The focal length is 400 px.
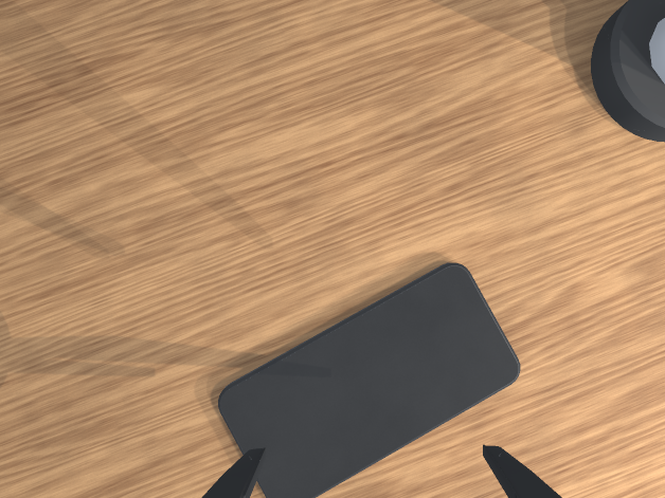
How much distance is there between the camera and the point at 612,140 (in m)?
0.23

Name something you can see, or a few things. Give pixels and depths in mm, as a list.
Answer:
- phone (370,385): 218 mm

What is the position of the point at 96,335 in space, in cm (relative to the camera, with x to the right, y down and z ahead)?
(-13.2, 4.9, 23.0)

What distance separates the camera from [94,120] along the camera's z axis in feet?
0.76

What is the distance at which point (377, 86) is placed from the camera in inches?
9.08

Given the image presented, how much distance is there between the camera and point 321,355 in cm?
21.9

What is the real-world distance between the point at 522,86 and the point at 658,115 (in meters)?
0.07

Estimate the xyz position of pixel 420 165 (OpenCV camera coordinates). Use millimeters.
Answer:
(52, -49, 229)

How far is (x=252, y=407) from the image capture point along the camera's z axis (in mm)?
219

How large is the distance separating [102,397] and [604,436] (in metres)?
0.29

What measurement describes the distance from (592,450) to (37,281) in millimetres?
330

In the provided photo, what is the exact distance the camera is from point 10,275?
23.2 centimetres

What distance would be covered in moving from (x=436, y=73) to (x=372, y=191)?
8.0 centimetres

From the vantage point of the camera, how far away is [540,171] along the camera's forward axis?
0.748 feet

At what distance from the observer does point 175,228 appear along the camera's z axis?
0.23 metres
